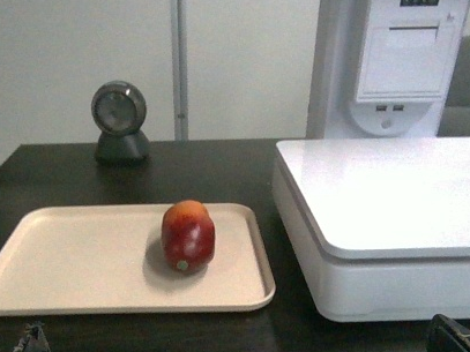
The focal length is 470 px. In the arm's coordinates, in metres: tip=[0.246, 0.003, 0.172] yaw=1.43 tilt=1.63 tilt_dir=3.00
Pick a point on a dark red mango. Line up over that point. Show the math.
Dark red mango: pixel (189, 234)
Spot straight below the gripper: below the picture
Error right in the picture: about -0.010 m
Error up in the picture: about 0.357 m
Picture right, in the arm's axes = (cos(yaw), sin(yaw)) = (cos(1.43), sin(1.43)) = (0.140, 0.990)
Picture up, in the arm's axes = (-sin(yaw), cos(yaw)) = (-0.990, 0.140)
Move = error right * picture right + error up * picture up = -0.010 * (0.140, 0.990) + 0.357 * (-0.990, 0.140) = (-0.355, 0.040) m
Goal = tip + move = (0.246, 0.003) + (-0.355, 0.040) = (-0.109, 0.043) m
Distance to move = sqrt((-0.355)^2 + 0.040^2) = 0.357 m
Lined up before the move (within 0.02 m)? 0.357 >= 0.02, so no
